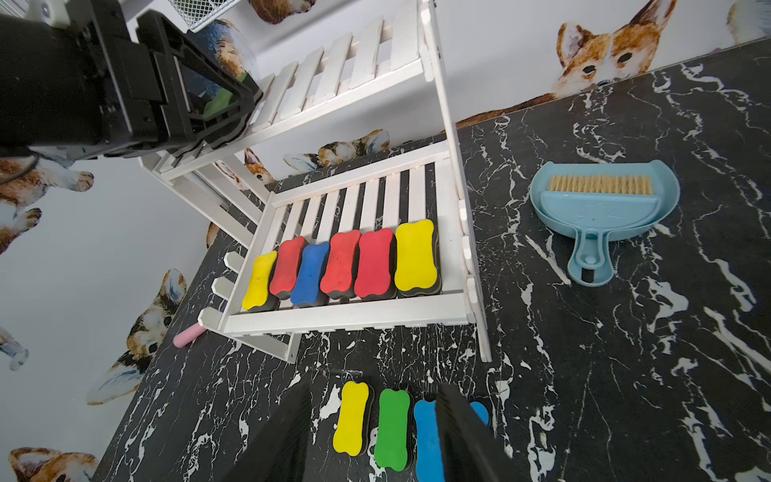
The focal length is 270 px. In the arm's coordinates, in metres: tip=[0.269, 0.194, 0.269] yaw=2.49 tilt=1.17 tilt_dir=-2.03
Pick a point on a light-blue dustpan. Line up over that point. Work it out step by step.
Light-blue dustpan: at (666, 187)
Spot straight below the gripper: (479, 446)
Offset right in the picture: about 0.270 m
Offset up in the picture: about 0.232 m
Picture right, in the arm's axes = (cos(yaw), sin(yaw)) = (cos(2.49), sin(2.49)) = (-0.795, 0.606)
Picture up, in the arm's axes = (-sin(yaw), cos(yaw)) = (-0.606, -0.795)
Move = offset right * picture right + offset up * picture up = 0.270 * (-0.795, 0.606) + 0.232 * (-0.606, -0.795) = (-0.355, -0.021) m
Target = tip + move = (0.269, 0.194) + (-0.355, -0.021) = (-0.086, 0.173) m
Length of the move = sqrt((-0.355)^2 + (-0.021)^2) = 0.356 m
Lined up before moving (within 0.02 m)? 0.356 >= 0.02, so no
